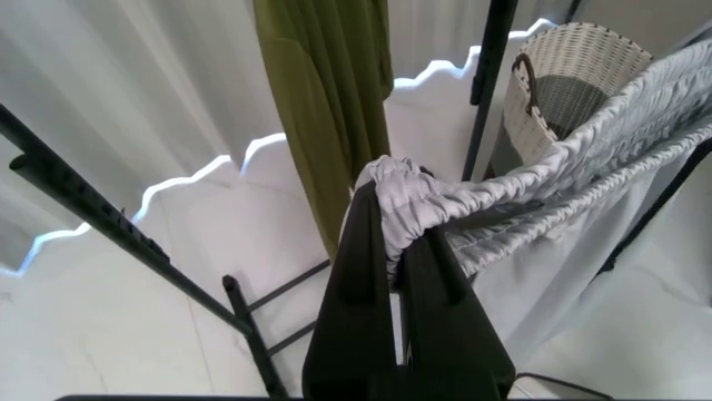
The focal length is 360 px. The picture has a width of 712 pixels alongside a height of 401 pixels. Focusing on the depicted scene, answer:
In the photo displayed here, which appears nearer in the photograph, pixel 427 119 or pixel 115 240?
pixel 115 240

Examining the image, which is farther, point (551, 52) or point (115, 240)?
point (551, 52)

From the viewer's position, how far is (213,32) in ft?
3.353

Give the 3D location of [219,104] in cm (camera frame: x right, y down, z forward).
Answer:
(-44.0, -32.0, 117.7)

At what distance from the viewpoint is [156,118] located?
44.06 inches

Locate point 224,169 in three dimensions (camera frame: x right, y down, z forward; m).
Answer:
(-0.488, -0.120, 1.355)

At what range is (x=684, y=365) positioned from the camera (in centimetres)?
85.2

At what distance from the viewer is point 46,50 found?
861 millimetres

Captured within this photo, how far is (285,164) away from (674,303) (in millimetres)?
1232

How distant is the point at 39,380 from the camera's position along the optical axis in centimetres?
98.3

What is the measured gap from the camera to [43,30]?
83.3 centimetres

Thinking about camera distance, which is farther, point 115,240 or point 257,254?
point 257,254

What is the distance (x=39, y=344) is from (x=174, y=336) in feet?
1.329

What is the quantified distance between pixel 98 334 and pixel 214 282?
1.152ft

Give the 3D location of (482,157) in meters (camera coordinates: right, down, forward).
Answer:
(0.442, -0.153, 1.250)

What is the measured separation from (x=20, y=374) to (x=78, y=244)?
1.331 ft

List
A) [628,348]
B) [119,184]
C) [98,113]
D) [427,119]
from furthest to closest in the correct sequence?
[427,119]
[119,184]
[98,113]
[628,348]

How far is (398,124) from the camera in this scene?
1.406 metres

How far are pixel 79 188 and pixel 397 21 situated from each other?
3.755 ft

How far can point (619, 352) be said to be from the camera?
2.894ft

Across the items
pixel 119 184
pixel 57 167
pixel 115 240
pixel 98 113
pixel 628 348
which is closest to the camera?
pixel 57 167

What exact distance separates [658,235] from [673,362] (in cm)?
36.1

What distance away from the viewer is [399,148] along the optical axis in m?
1.327
